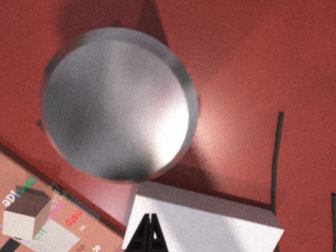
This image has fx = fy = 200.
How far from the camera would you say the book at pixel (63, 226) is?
About 22.8 cm
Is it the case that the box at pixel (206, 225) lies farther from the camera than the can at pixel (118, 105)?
Yes
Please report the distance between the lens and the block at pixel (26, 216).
About 19.0 cm
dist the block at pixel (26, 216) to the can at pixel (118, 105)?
About 19.6 cm
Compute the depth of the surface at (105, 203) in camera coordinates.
About 23.1 cm
